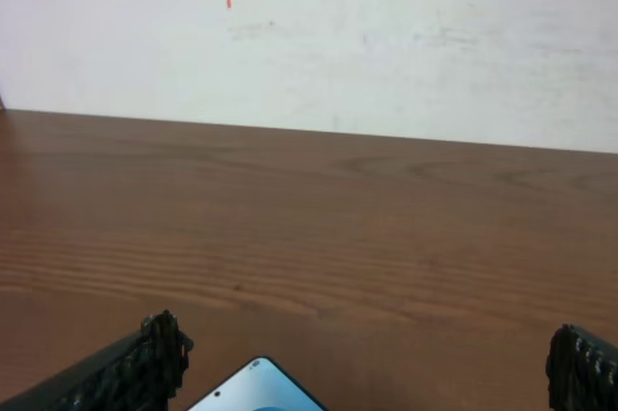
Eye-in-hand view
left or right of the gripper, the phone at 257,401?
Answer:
left
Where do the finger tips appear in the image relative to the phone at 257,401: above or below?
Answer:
above
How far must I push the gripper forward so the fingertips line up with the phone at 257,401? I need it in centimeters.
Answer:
9.9
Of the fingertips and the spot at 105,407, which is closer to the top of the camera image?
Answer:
the fingertips
